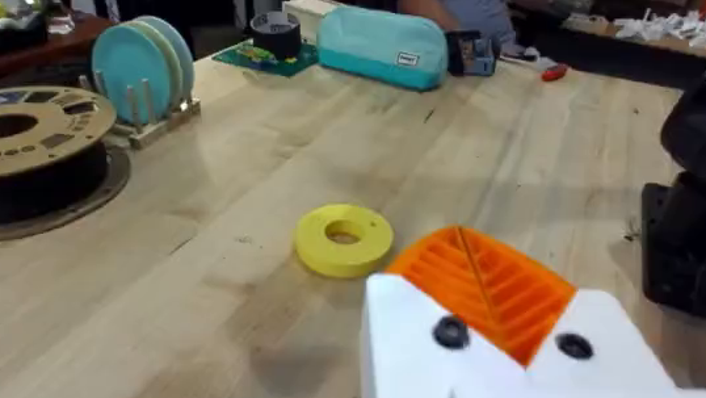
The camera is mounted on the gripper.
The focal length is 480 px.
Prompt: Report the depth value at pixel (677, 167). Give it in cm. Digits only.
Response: 60.3

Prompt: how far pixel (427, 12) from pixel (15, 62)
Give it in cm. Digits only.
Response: 112.4

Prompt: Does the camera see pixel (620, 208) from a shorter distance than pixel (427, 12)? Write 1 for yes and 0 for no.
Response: 1

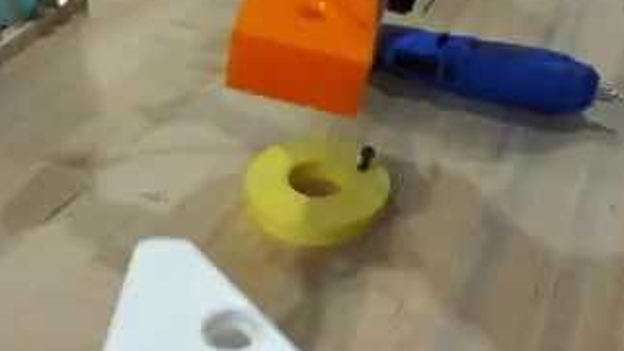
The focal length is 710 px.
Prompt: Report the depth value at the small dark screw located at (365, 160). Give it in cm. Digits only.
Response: 44.0

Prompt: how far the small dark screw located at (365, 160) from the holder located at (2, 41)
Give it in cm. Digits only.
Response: 32.2

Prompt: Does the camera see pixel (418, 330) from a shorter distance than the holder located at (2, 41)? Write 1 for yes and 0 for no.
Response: 1

